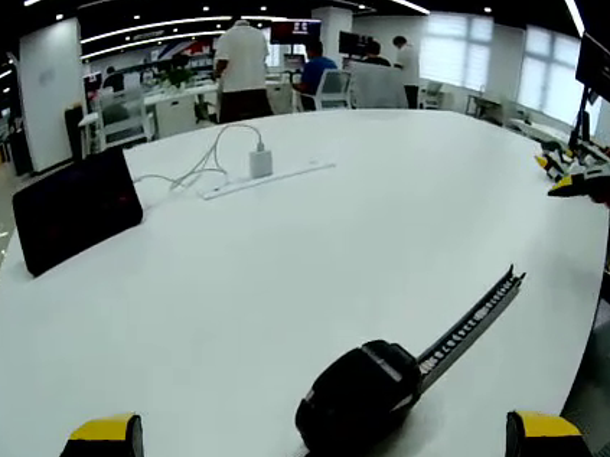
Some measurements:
viewer distance to the tape measure located at [356, 401] (centimetres): 14.4
distance camera to the point at [199, 437] (centimetres): 18.4
straight-line distance the point at [199, 437] to the tape measure located at [356, 401] (centimetres): 13.5
3D dist the point at [465, 300] to the point at [388, 18] (centimetres): 694.3
the point at [221, 371] camera range (centimetres): 23.6
